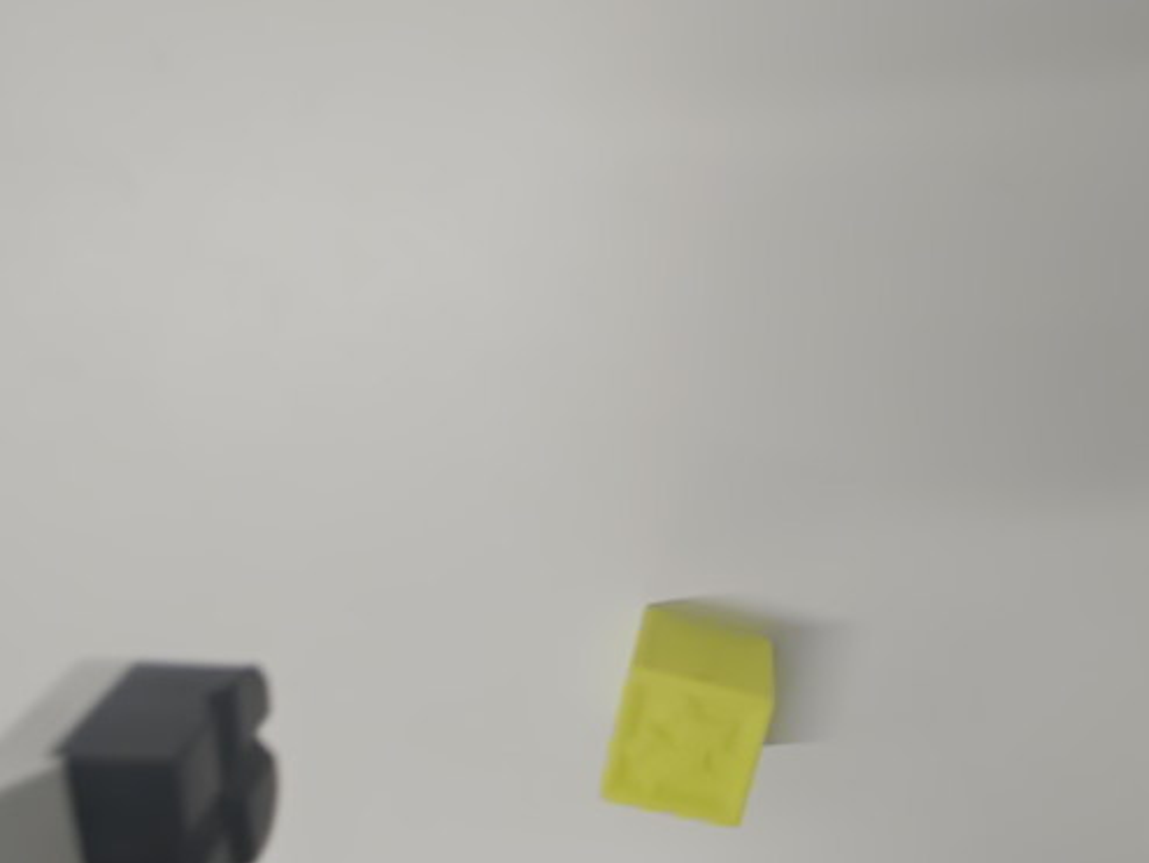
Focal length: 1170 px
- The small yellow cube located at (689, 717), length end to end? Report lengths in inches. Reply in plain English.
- I make the small yellow cube located at (689, 717) about 3.2 in.
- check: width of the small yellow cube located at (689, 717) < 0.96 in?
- no
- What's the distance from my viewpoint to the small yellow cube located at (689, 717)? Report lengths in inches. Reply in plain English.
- The small yellow cube located at (689, 717) sits about 16.9 in away.
